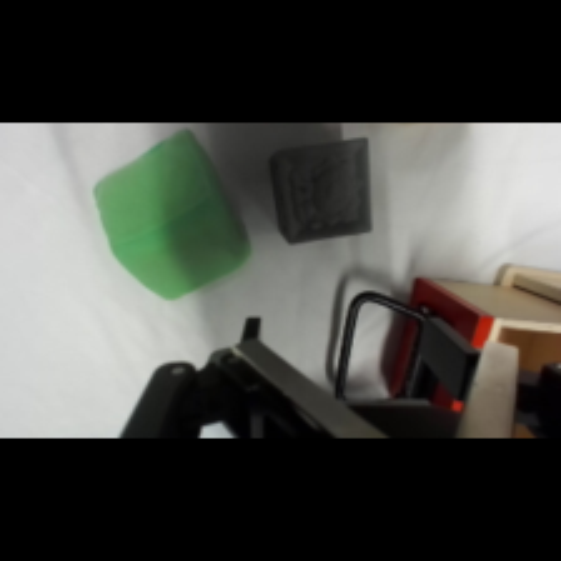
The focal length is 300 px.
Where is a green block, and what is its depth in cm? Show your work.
Pixel: (166, 216)
Endpoints: (138, 160), (200, 285)
Size in pixels = √((200 - 138)² + (285 - 160)²) = 140 px
Actual size ≈ 9.7 cm
Depth = focal length · actual size / size in pixels = 300 · 9.7 / 140 = 20.8 cm
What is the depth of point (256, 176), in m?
0.231
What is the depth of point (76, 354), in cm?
25.4
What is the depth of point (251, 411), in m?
0.095
